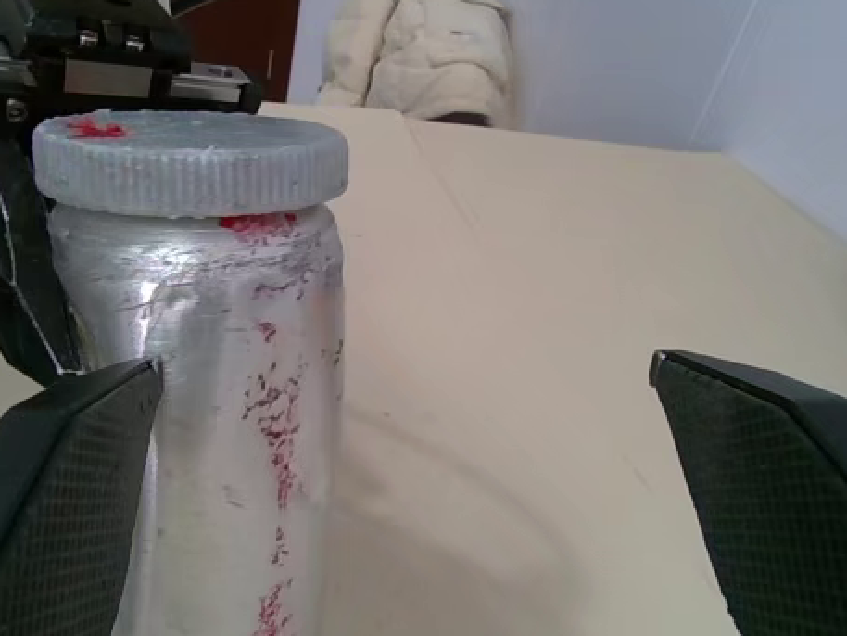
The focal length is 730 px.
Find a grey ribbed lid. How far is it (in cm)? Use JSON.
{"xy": [156, 164], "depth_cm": 10.7}
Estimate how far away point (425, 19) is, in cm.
91.8
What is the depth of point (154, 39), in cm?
16.2
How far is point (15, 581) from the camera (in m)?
0.061
